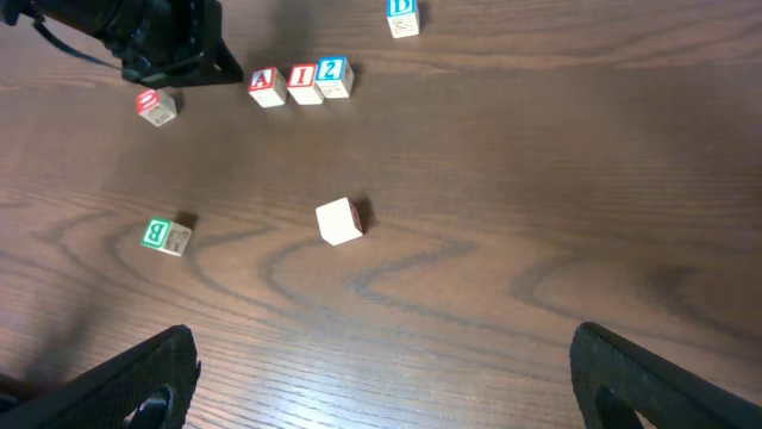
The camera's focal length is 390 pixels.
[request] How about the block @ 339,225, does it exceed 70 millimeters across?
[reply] no
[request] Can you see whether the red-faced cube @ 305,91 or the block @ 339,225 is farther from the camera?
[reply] red-faced cube
